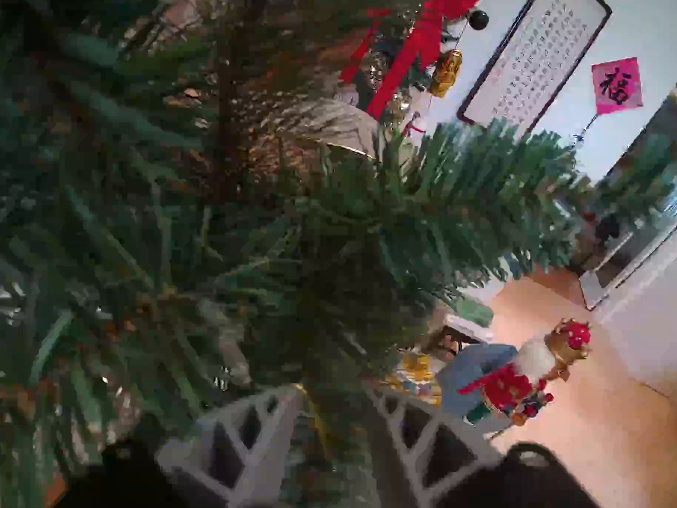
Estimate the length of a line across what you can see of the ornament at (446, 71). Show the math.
True size: about 12.3 cm
Opposite edges: (437, 96), (455, 49)
Size in the image = sqrt((455 - 437)^2 + (96 - 49)^2) = 50 px
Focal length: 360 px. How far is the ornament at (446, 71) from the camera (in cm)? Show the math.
Depth = focal length * true size / size in the image = 360 * 12.3 / 50 = 88.6 cm
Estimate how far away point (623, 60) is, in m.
1.196
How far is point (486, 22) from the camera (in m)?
0.785
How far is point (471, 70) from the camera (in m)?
1.277
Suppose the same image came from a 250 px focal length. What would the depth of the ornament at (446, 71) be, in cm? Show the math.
Depth = focal length * true size / size in the image = 250 * 12.3 / 50 = 61.5 cm
